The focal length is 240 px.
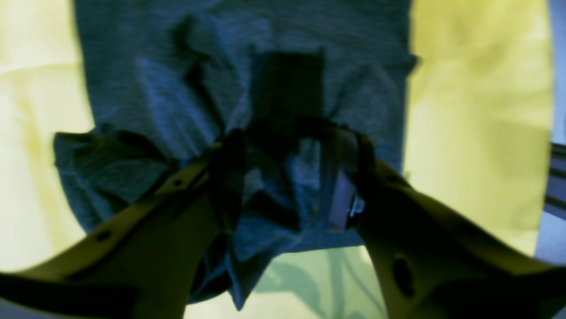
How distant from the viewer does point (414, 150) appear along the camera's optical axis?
19.6cm

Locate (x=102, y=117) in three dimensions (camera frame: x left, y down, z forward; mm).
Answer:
(132, -32, 171)

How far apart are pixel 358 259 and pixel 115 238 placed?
198 mm

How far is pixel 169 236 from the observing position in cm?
7.2

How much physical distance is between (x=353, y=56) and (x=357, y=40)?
1.5 centimetres

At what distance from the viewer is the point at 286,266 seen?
8.37 inches

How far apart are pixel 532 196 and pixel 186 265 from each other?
26.3cm

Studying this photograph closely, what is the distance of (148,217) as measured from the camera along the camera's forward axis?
0.066 metres

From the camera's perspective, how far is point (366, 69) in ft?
0.546

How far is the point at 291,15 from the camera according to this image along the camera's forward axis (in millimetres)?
166

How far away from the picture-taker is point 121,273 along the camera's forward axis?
54mm

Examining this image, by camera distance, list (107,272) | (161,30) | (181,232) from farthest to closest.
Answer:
(161,30), (181,232), (107,272)

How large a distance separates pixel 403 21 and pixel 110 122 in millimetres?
223

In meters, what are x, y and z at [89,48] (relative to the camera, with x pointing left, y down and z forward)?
(0.139, -0.079, 0.166)

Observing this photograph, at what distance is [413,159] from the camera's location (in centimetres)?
19.7

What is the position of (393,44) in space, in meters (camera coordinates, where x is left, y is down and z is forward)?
(-0.078, -0.088, 0.178)

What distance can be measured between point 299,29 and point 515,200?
0.221 meters

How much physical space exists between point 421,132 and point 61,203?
0.293m

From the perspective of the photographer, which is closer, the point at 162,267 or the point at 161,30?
the point at 162,267

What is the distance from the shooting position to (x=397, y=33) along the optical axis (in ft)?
0.580

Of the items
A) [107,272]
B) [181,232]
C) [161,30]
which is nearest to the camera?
[107,272]

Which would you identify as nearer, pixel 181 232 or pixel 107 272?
pixel 107 272

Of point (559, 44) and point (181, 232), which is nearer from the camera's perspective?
point (181, 232)
